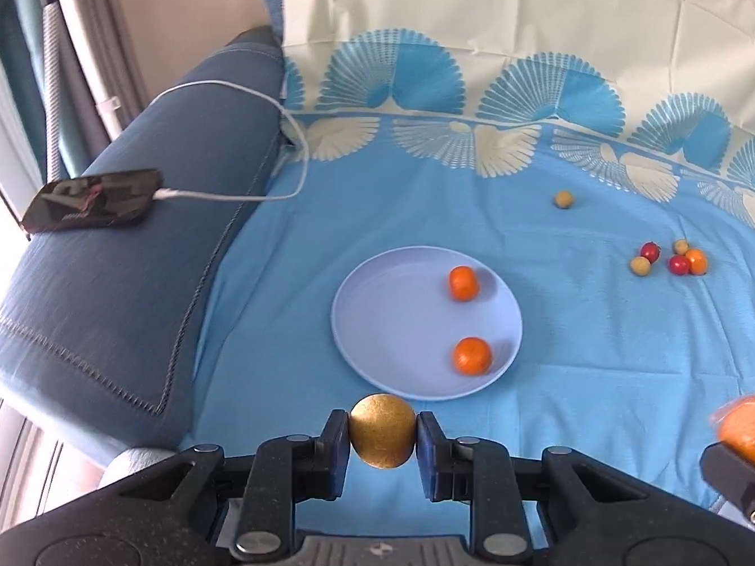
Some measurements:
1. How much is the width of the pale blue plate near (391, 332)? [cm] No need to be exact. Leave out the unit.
20
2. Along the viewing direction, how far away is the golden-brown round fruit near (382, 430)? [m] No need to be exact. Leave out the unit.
0.13
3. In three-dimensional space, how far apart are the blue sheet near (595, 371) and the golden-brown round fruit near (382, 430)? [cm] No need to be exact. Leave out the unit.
37
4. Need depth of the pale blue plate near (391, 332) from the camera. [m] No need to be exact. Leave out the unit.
0.44
